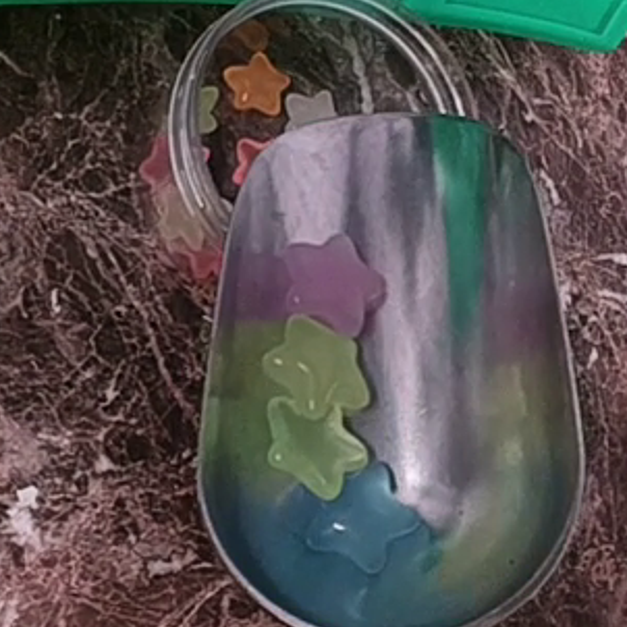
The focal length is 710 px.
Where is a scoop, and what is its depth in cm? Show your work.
Pixel: (464, 505)
Edges: (200, 464), (582, 464)
Size in the image = 582 − 200 = 382 px
Physical size ≈ 5.7 cm
Distance from the camera = focal length × physical size ÷ size in the image = 710 × 5.7 ÷ 382 = 10.6 cm
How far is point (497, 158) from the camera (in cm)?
12.7
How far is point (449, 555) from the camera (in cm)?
9.5
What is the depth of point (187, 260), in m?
0.212
